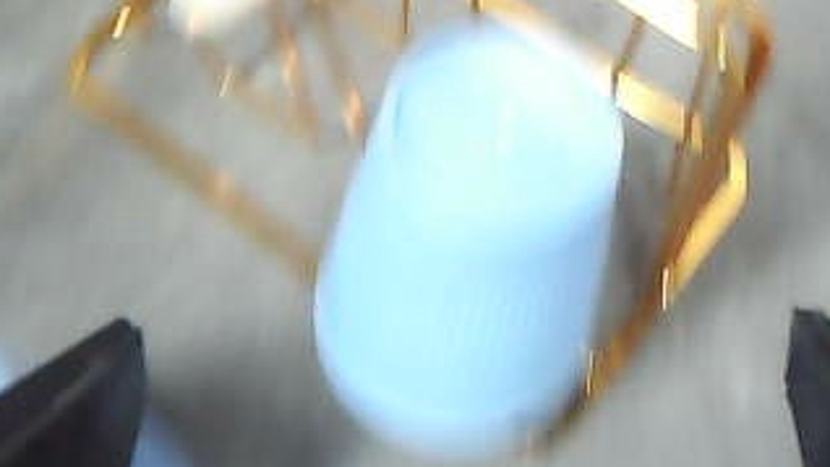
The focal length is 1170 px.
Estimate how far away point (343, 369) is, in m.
0.314
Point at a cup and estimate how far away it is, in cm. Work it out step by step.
Location: (463, 264)
Endpoints: (345, 200), (600, 284)
Size in pixels = √((600 − 345)² + (284 − 200)²) = 268 px
Real size ≈ 6.4 cm
Distance = focal length × real size / size in pixels = 1170 × 6.4 / 268 = 27.9 cm
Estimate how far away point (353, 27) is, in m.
0.451
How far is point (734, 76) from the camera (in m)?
0.261
